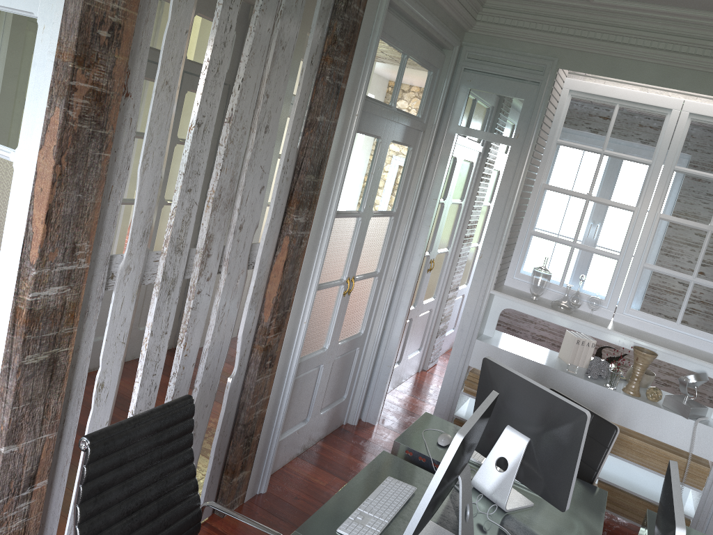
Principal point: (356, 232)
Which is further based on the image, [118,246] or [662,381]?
[662,381]

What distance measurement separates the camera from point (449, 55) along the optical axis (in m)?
3.95

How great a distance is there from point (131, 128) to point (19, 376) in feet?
2.51

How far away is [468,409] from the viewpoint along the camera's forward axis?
170 inches

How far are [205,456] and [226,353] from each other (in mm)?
1133

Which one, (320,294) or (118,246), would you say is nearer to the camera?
(320,294)

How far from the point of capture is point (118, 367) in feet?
6.90

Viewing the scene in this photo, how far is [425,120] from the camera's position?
3983 millimetres

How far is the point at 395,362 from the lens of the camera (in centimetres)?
457

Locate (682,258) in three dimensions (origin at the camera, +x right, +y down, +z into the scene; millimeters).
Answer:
(2045, 162, 3873)

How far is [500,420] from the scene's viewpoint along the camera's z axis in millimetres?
2443

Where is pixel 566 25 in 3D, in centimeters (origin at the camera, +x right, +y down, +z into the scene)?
(126, -125, 371)

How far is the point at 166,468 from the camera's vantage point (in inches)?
74.2

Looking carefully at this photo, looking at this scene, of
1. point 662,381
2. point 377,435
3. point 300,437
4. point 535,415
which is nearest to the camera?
point 535,415

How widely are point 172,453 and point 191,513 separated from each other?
23 centimetres

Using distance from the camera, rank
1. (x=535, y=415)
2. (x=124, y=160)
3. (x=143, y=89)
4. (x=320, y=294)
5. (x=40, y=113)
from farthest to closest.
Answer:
(x=143, y=89) → (x=320, y=294) → (x=535, y=415) → (x=40, y=113) → (x=124, y=160)

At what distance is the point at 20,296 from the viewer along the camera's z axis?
5.47 ft

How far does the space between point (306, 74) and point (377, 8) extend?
57cm

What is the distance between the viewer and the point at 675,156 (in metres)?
3.85

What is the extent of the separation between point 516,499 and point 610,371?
1.64 metres

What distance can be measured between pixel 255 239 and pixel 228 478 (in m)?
2.55

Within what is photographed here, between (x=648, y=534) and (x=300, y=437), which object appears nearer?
(x=648, y=534)

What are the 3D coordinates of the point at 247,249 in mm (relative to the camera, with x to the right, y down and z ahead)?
(-459, 70, 2596)
